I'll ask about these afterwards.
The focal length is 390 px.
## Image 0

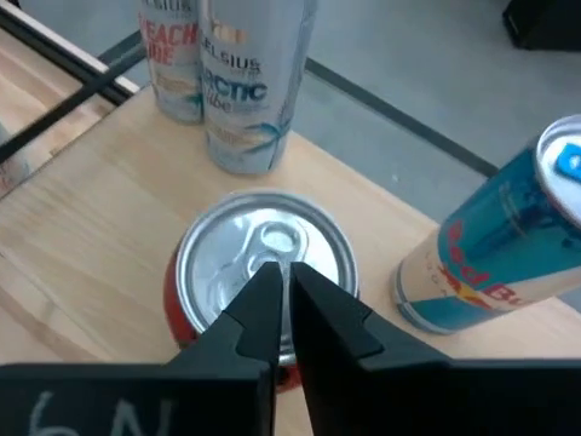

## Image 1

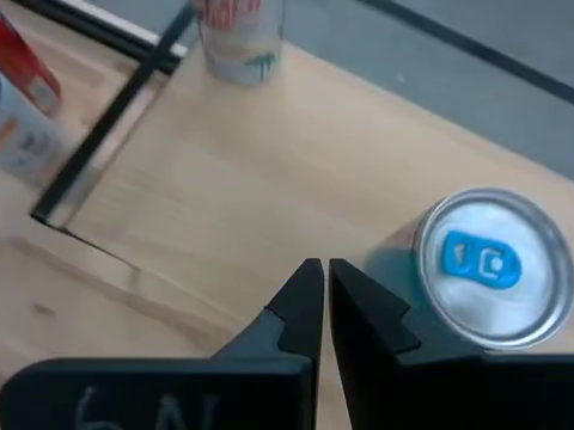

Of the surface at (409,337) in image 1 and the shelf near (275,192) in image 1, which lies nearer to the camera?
Weighing the surface at (409,337) in image 1 against the shelf near (275,192) in image 1 for camera distance, the nearer is the surface at (409,337) in image 1.
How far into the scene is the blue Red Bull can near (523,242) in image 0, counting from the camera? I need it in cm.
In camera coordinates, the blue Red Bull can near (523,242) in image 0 has a depth of 14.8 centimetres.
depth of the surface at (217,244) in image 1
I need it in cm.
The surface at (217,244) in image 1 appears at a camera distance of 25.2 centimetres.
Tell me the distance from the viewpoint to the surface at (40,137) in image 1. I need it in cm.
By my estimate, the surface at (40,137) in image 1 is 30.8 centimetres from the camera.
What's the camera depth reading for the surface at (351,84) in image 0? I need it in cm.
By my estimate, the surface at (351,84) in image 0 is 173.4 centimetres from the camera.
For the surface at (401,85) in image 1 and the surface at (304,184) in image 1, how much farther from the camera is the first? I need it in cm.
Relative to the surface at (304,184) in image 1, the surface at (401,85) in image 1 is further back by 118.5 centimetres.
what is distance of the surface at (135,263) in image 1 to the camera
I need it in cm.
The photo places the surface at (135,263) in image 1 at a depth of 24.6 centimetres.
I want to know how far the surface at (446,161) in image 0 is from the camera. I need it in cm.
The scene depth at the surface at (446,161) in image 0 is 160.9 centimetres.
